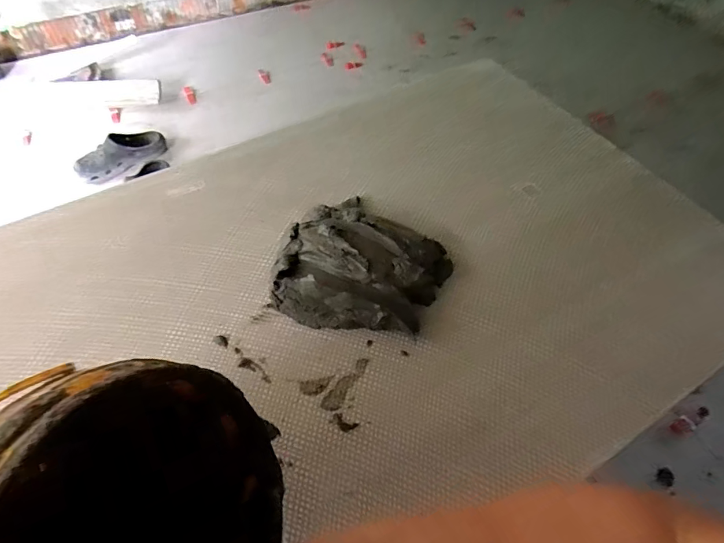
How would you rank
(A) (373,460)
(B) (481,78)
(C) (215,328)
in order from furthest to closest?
1. (B) (481,78)
2. (C) (215,328)
3. (A) (373,460)

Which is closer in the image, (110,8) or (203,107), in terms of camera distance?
(203,107)

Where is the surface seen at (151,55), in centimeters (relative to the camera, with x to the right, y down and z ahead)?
(-76.7, -79.1, 156.4)

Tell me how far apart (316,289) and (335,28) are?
1545 mm

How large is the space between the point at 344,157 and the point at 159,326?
0.420 metres

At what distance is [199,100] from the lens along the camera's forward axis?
1425 mm

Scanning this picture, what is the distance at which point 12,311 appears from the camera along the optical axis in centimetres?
60.0

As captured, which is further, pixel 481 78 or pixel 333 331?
pixel 481 78

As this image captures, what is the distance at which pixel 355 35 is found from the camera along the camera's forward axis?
5.458 ft

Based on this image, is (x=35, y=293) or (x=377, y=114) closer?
(x=35, y=293)

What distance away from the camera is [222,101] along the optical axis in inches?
55.79

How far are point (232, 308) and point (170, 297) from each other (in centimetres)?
8.9

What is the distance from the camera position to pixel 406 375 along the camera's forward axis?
553 millimetres

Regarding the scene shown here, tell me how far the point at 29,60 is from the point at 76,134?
472mm

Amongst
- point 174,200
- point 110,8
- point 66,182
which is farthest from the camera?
point 110,8

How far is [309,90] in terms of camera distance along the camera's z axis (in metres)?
1.703

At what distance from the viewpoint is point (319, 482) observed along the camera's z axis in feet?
1.585

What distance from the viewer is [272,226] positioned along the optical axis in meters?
0.688

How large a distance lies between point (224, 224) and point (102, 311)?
0.212 metres

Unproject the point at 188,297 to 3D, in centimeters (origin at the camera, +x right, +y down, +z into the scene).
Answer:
(-24.7, 3.7, 60.8)

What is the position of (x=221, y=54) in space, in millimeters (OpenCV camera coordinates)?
(-522, -807, 1587)

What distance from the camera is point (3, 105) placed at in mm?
1385

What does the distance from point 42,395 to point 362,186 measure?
58.7cm
